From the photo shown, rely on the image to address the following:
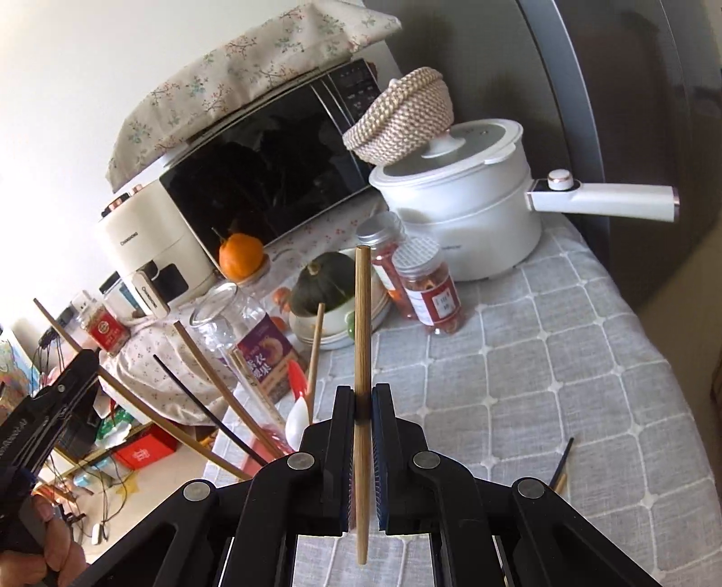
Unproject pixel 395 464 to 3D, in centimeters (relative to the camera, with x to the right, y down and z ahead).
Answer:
(0.9, 4.2, 8.0)

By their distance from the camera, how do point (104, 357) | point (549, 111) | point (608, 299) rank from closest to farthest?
point (608, 299) < point (549, 111) < point (104, 357)

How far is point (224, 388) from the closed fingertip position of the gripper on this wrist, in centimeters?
20.9

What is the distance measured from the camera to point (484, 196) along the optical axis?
1.237 ft

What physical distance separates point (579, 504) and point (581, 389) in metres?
0.120

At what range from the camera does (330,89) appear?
52.5 centimetres

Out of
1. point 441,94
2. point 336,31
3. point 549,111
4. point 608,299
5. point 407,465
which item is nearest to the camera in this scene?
point 407,465

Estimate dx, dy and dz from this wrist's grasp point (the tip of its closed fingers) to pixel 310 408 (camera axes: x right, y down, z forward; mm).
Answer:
(-42, 45, 119)

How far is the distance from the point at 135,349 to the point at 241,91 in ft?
2.114

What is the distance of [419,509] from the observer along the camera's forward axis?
0.222 ft

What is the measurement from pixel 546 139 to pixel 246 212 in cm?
57.7

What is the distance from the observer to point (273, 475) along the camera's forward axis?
7.2 centimetres

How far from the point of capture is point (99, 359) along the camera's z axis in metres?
0.715

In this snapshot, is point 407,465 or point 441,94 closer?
point 407,465

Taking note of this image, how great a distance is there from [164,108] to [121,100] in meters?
0.464

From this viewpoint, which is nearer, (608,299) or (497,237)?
(608,299)

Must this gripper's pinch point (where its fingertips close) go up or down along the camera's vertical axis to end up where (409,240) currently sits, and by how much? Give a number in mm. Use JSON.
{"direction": "up", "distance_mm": 115}

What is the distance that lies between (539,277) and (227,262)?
48.0 cm

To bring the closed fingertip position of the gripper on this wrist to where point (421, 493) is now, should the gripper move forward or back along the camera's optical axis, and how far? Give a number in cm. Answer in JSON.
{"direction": "back", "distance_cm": 5.7}

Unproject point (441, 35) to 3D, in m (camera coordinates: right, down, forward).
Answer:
(0.163, -0.556, 0.513)

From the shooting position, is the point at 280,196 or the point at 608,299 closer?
the point at 608,299

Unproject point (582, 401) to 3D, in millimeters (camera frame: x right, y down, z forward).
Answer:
(216, 96, 267)

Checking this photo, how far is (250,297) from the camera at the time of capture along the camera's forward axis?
0.445 metres

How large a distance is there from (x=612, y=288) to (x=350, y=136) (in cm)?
40.9

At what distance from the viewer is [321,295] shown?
1.542 feet

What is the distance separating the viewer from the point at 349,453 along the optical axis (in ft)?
0.281

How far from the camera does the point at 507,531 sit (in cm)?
6.2
